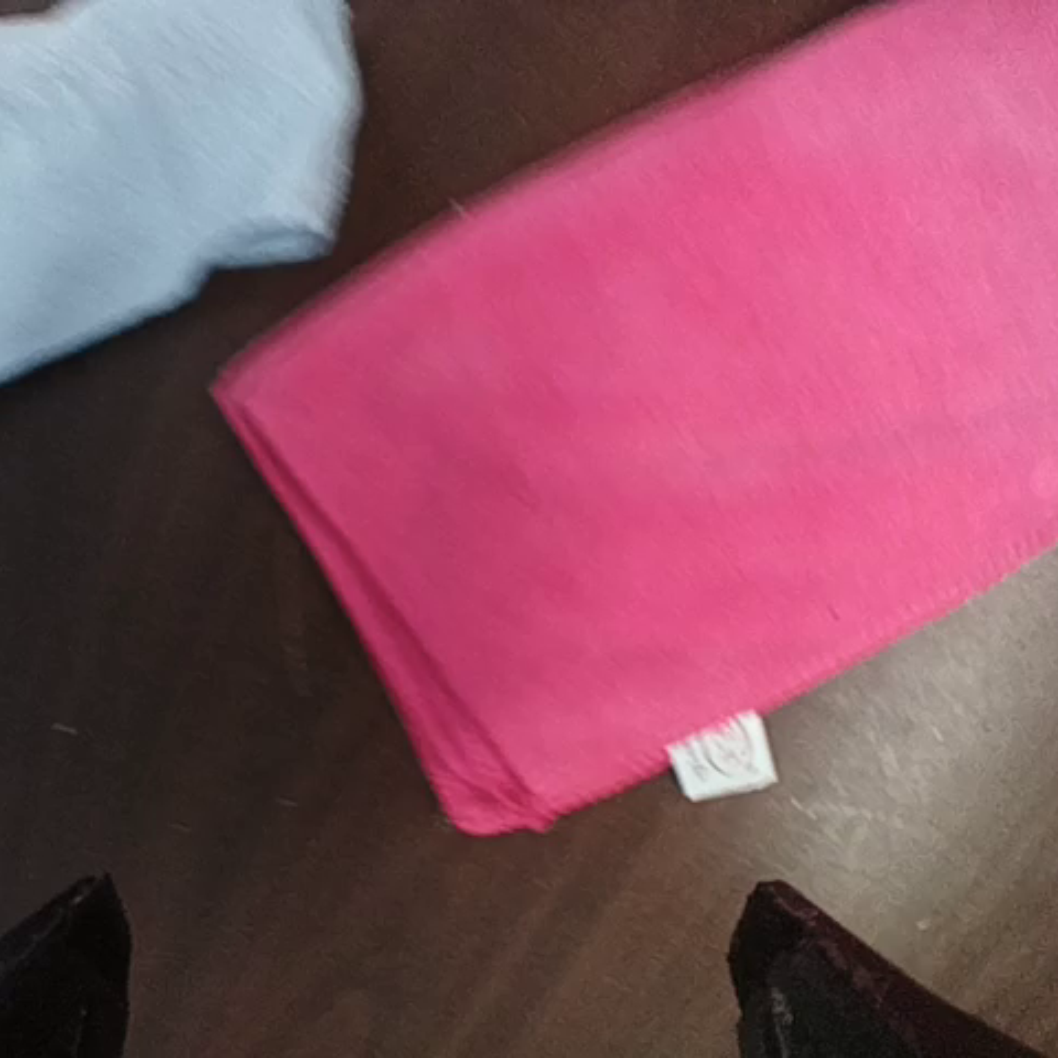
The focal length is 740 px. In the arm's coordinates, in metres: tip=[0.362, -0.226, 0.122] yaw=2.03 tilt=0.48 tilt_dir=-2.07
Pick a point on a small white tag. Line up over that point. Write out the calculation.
Small white tag: at (724, 761)
Where the gripper would land: (541, 734)
Gap right in the picture ~ 0.051 m
Gap up in the picture ~ -0.007 m
Picture right, in the arm's axes = (cos(yaw), sin(yaw)) = (cos(2.03), sin(2.03)) = (-0.443, 0.896)
Picture up, in the arm's axes = (-sin(yaw), cos(yaw)) = (-0.896, -0.443)
Move = gap right * picture right + gap up * picture up = 0.051 * (-0.443, 0.896) + (-0.007) * (-0.896, -0.443) = (-0.016, 0.049) m
Target = tip + move = (0.362, -0.226) + (-0.016, 0.049) = (0.346, -0.177) m
Length of the move = sqrt((-0.016)**2 + 0.049**2) = 0.052 m
Lined up to begin with (within 0.02 m)? 0.052 >= 0.02, so no
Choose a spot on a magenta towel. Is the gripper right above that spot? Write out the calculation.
Magenta towel: at (691, 419)
Where the gripper would land: (541, 734)
Gap right in the picture ~ 0.038 m
Gap up in the picture ~ 0.084 m
Picture right, in the arm's axes = (cos(yaw), sin(yaw)) = (cos(2.03), sin(2.03)) = (-0.443, 0.896)
Picture up, in the arm's axes = (-sin(yaw), cos(yaw)) = (-0.896, -0.443)
Move = gap right * picture right + gap up * picture up = 0.038 * (-0.443, 0.896) + 0.084 * (-0.896, -0.443) = (-0.092, -0.003) m
Target = tip + move = (0.362, -0.226) + (-0.092, -0.003) = (0.270, -0.229) m
Length of the move = sqrt((-0.092)**2 + (-0.003)**2) = 0.092 m
Lined up (within 0.02 m)? 0.092 >= 0.02, so no
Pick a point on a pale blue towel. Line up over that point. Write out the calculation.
Pale blue towel: at (9, 197)
Where the gripper would land: (541, 734)
Gap right in the picture ~ -0.177 m
Gap up in the picture ~ 0.171 m
Picture right, in the arm's axes = (cos(yaw), sin(yaw)) = (cos(2.03), sin(2.03)) = (-0.443, 0.896)
Picture up, in the arm's axes = (-sin(yaw), cos(yaw)) = (-0.896, -0.443)
Move = gap right * picture right + gap up * picture up = -0.177 * (-0.443, 0.896) + 0.171 * (-0.896, -0.443) = (-0.075, -0.234) m
Target = tip + move = (0.362, -0.226) + (-0.075, -0.234) = (0.287, -0.460) m
Length of the move = sqrt((-0.075)**2 + (-0.234)**2) = 0.246 m
Lined up to begin with (within 0.02 m)? 0.246 >= 0.02, so no
